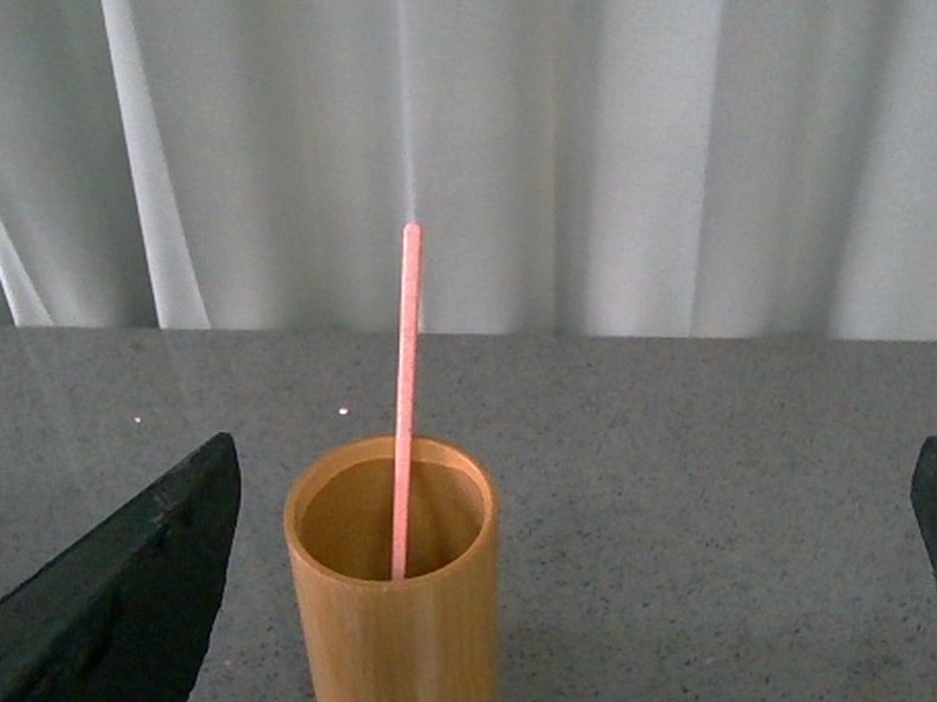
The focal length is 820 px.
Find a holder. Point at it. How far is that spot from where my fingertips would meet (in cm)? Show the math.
Where the fingertips would meet: at (557, 458), depth ≈ 10.0 cm
Holder: at (394, 595), depth ≈ 28.1 cm
Forward = object depth - fingertip depth = 28.1 - 10.0 = 18.1 cm
Right of the fingertips ≈ -4.2 cm
Down from the fingertips ≈ 8.8 cm
Total distance = sqrt(forward^2 + right^2 + down^2) = sqrt(18.1^2 + (-4.2)^2 + 8.8^2) = 20.6 cm
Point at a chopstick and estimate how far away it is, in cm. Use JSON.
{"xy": [406, 390], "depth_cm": 33.7}
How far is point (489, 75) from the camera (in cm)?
54.0
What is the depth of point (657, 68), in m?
0.534
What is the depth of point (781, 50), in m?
0.524
